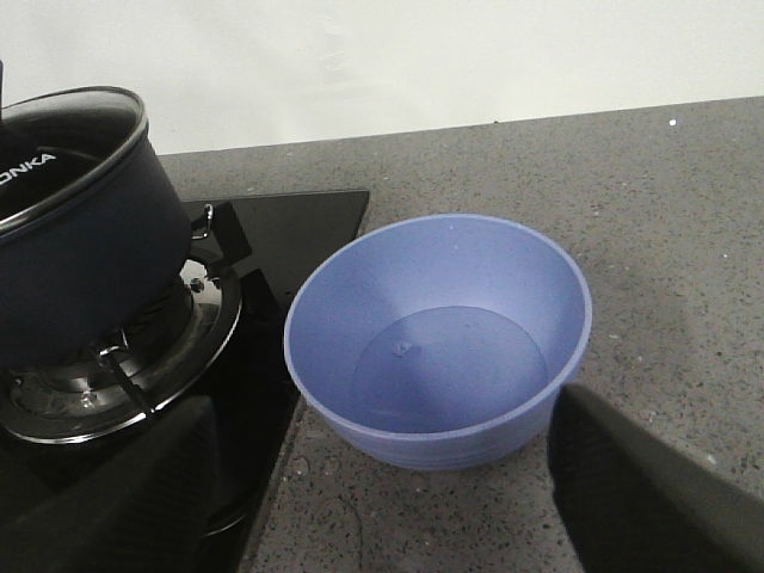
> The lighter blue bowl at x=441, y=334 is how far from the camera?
34.8 cm
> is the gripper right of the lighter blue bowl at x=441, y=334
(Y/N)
N
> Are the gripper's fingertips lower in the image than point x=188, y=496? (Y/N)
N
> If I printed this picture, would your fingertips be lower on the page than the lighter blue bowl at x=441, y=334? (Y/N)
Y
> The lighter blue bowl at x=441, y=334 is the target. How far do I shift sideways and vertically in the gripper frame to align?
3.5 cm to the right, 8.5 cm down
